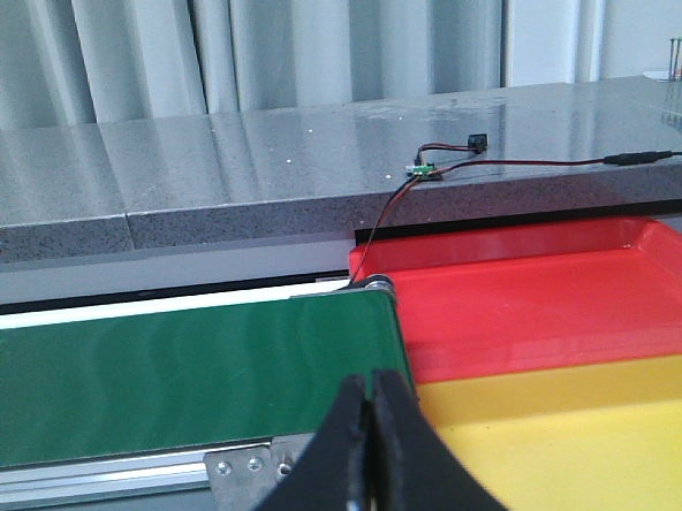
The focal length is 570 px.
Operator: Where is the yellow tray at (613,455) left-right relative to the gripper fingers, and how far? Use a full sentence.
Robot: Seen from the wrist camera, the yellow tray is offset from the fingertips by 14.6 centimetres right.
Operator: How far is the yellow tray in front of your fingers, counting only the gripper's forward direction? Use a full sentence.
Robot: Along where the gripper points, the separation between its tips and the yellow tray is 18.8 centimetres.
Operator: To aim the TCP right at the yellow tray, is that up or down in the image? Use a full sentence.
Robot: For pointing at the yellow tray, the required shift in the wrist image is down.
